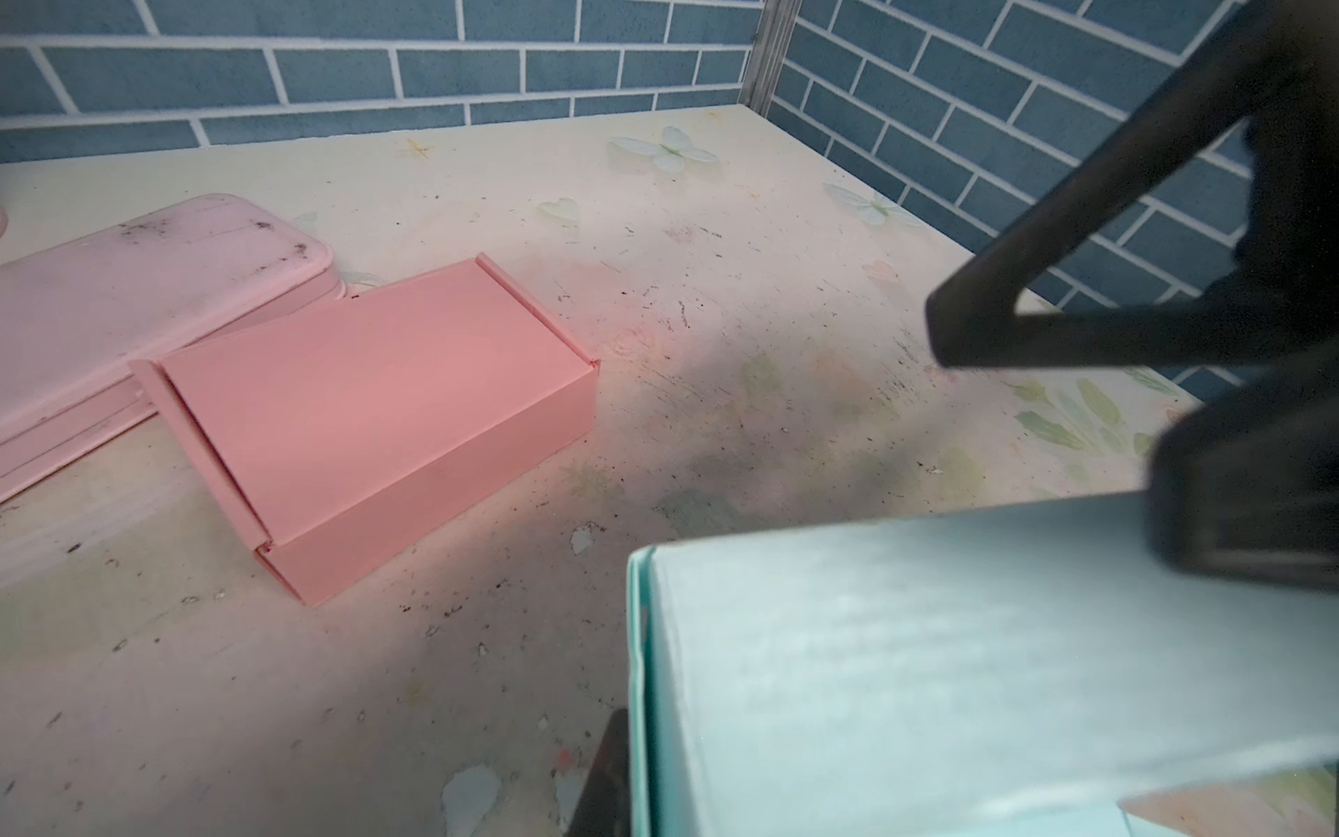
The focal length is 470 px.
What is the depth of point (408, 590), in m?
0.196
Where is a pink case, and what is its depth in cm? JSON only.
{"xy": [202, 268], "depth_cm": 23.5}
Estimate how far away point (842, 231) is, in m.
0.480
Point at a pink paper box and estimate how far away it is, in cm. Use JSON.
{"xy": [356, 416], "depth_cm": 18.9}
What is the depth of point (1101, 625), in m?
0.065
